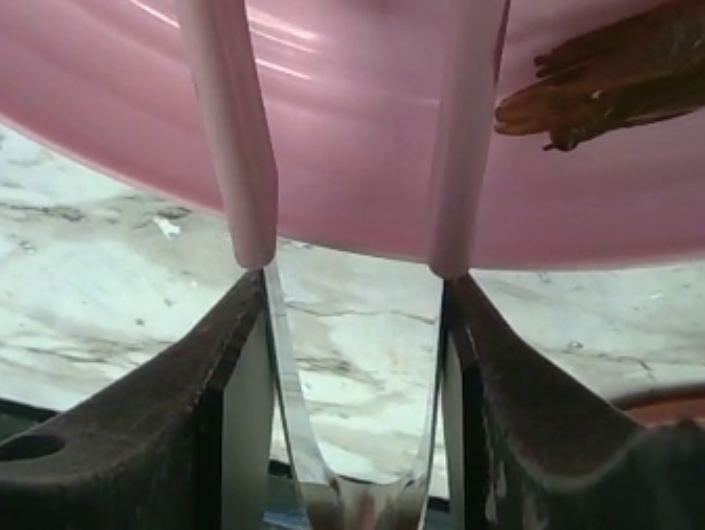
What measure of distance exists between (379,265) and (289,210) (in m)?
0.064

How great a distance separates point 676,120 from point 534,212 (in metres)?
0.028

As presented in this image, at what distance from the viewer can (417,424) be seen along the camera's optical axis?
295 millimetres

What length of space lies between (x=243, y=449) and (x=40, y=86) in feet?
0.249

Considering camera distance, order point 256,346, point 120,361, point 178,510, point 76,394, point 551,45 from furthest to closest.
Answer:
point 76,394
point 120,361
point 551,45
point 256,346
point 178,510

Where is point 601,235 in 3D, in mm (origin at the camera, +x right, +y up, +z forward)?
(41, 5, 133)

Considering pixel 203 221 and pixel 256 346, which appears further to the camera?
pixel 203 221

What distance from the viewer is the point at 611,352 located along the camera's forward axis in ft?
0.728

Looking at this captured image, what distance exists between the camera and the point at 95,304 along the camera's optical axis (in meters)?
0.264

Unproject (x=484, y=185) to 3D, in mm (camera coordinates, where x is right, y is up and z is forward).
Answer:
(23, 14, 140)

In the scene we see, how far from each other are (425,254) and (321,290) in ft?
0.274

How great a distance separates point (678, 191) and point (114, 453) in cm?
9.5

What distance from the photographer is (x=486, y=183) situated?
0.458ft

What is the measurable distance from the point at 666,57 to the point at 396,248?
0.056 meters

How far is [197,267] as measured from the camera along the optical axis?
0.228 meters

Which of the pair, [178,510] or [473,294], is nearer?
[178,510]

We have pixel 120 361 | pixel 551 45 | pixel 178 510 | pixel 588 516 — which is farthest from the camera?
pixel 120 361

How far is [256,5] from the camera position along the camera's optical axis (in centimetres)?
13.5

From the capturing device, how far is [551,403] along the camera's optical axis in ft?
0.278

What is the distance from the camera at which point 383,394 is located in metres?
0.278

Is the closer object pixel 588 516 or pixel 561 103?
pixel 588 516

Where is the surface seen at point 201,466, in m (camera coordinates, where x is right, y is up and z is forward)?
(-0.014, -0.018, 0.078)

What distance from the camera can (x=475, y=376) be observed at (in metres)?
0.094
